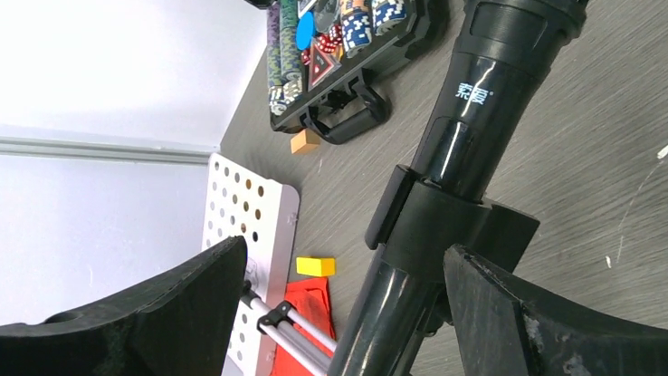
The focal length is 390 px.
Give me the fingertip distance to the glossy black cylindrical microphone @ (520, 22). 111mm
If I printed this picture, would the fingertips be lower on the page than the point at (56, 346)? No
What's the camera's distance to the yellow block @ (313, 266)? 584mm
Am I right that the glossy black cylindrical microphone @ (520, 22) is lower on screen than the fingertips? No
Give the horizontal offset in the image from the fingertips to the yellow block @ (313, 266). Left 54mm
